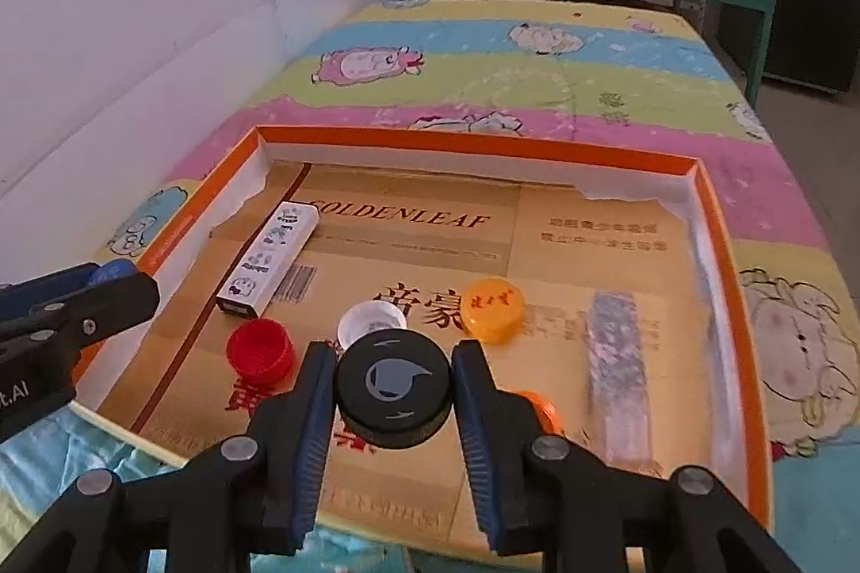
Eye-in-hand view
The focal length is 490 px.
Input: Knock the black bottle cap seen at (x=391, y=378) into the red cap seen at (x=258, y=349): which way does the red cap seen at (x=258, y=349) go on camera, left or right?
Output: Left.
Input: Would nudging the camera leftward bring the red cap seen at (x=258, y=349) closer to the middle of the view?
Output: Yes.
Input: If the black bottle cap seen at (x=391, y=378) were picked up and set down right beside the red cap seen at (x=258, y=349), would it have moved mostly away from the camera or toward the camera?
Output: Away from the camera.
